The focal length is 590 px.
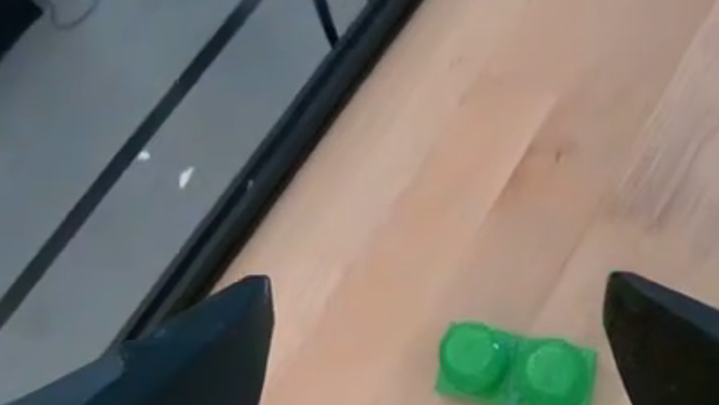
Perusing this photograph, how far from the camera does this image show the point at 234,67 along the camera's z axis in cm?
163.6

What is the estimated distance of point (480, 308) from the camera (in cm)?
27.2

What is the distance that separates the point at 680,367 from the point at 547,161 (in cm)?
22.4

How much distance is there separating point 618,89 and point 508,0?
3.64 inches

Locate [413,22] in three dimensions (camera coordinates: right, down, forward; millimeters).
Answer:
(34, -112, 366)

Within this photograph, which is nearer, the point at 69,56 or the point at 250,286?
the point at 250,286

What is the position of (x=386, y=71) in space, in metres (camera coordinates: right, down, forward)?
(0.017, -0.079, 0.356)

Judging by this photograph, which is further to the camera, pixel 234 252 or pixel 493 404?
pixel 234 252

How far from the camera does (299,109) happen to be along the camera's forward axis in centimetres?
34.1

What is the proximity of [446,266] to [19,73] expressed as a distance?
82.02 inches

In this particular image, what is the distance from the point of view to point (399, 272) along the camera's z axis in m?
0.294

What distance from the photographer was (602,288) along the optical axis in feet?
0.846

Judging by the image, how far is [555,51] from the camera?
323mm

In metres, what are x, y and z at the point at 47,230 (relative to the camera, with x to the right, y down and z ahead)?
(-0.832, 0.076, 1.602)

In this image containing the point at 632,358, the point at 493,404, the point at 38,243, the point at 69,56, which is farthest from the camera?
the point at 69,56

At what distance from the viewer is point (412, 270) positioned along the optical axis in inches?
11.51

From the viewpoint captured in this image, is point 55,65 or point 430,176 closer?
point 430,176

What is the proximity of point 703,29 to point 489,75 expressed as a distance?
113mm

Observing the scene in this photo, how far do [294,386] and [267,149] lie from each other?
130mm

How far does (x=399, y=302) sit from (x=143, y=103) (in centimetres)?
157.4

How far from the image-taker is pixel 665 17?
309 mm

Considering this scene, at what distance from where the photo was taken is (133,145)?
1637 millimetres

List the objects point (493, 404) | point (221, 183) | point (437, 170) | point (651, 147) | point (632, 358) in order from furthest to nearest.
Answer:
point (221, 183), point (437, 170), point (651, 147), point (493, 404), point (632, 358)
